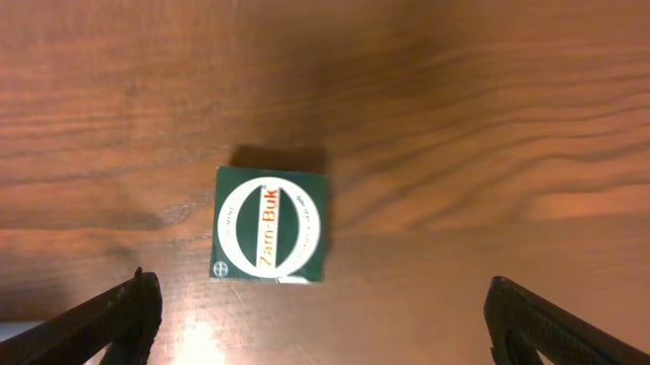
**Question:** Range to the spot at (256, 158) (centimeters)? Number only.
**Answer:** 21.0

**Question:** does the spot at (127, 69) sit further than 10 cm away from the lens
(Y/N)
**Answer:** Y

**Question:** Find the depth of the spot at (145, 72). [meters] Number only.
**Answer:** 0.206

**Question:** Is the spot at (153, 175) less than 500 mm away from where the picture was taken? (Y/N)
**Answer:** Y

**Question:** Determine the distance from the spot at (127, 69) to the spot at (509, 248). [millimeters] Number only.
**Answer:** 275

